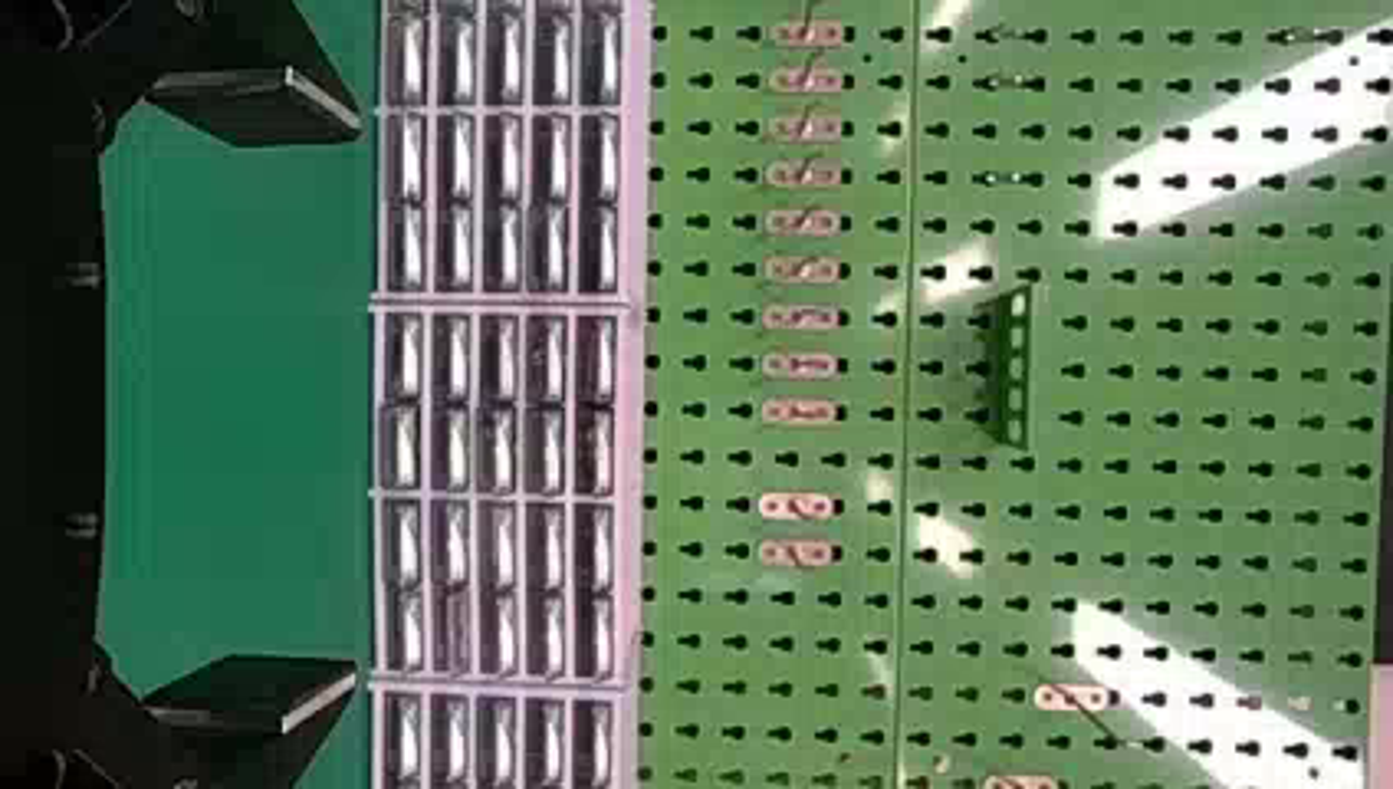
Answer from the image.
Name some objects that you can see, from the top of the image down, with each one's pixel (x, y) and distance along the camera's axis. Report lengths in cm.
- silver metal part: [458, 31]; 59.9 cm
- silver metal part: [609, 129]; 60.1 cm
- silver metal part: [405, 133]; 60.5 cm
- silver metal part: [458, 172]; 60.6 cm
- silver metal part: [455, 271]; 61.0 cm
- silver metal part: [405, 271]; 61.0 cm
- white storage rack: [507, 304]; 60.6 cm
- silver metal part: [405, 333]; 61.1 cm
- silver metal part: [547, 340]; 60.7 cm
- silver metal part: [455, 350]; 61.0 cm
- green perforated board: [1016, 376]; 70.1 cm
- silver metal part: [458, 422]; 60.9 cm
- silver metal part: [402, 432]; 60.9 cm
- silver metal part: [405, 521]; 61.3 cm
- silver metal part: [602, 527]; 61.0 cm
- silver metal part: [451, 540]; 61.2 cm
- silver metal part: [602, 609]; 61.0 cm
- silver metal part: [553, 609]; 60.8 cm
- silver metal part: [451, 715]; 60.9 cm
- silver metal part: [405, 728]; 60.9 cm

